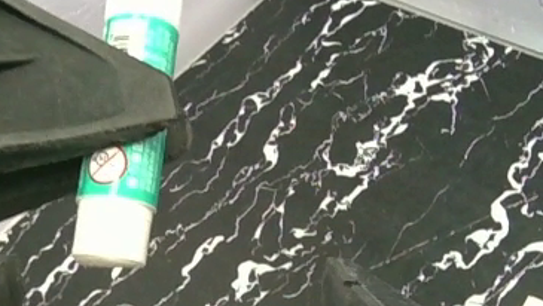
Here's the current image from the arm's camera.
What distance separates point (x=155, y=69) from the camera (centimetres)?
15.0 centimetres from the camera.
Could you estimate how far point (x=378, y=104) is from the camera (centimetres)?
Looks like 66.5 centimetres.
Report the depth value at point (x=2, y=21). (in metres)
Roughly 0.147 metres from the viewpoint.
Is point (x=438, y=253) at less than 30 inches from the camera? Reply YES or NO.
YES.
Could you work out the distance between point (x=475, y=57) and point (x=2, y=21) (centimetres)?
They're about 59.3 centimetres apart.
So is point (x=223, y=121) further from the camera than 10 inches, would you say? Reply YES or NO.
YES.
